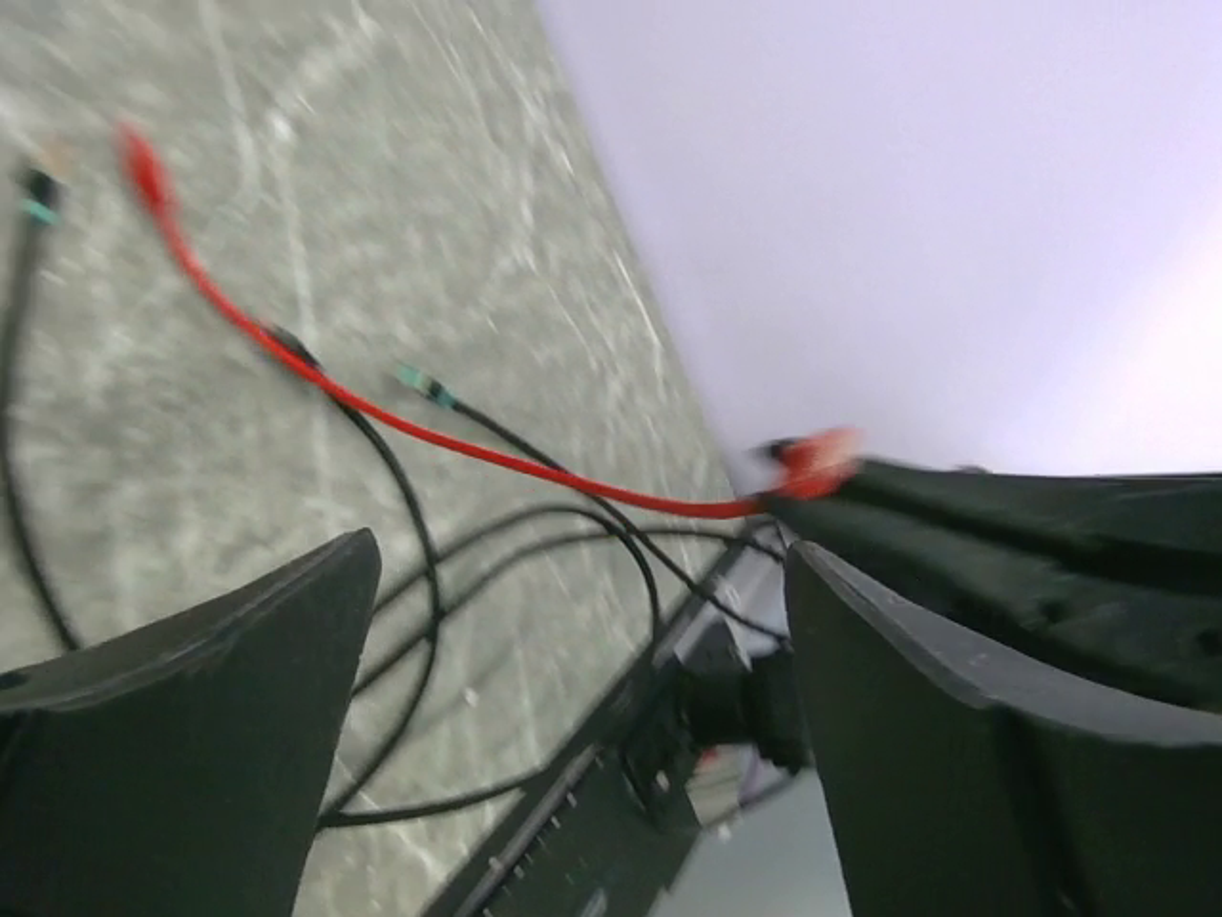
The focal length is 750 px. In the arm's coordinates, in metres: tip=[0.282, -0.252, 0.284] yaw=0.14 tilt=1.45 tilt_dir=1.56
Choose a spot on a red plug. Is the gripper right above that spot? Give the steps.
Red plug: at (138, 153)
Spot straight below the gripper: (79, 698)
Error right in the picture ≈ -0.058 m, ignoring height (the point only appears right of the landing spot because of the viewpoint)
Error up in the picture ≈ 0.256 m
Picture right, in the arm's axes = (cos(yaw), sin(yaw)) = (cos(0.14), sin(0.14)) = (0.990, 0.140)
Picture up, in the arm's axes = (-sin(yaw), cos(yaw)) = (-0.140, 0.990)
Move = error right × picture right + error up × picture up = -0.058 × (0.990, 0.140) + 0.256 × (-0.140, 0.990) = (-0.093, 0.245) m
Goal = tip + move = (0.282, -0.252) + (-0.093, 0.245) = (0.189, -0.007) m
Length of the move = √((-0.093)² + 0.245²) = 0.262 m
Lined up (within 0.02 m)? 0.262 ≥ 0.02, so no
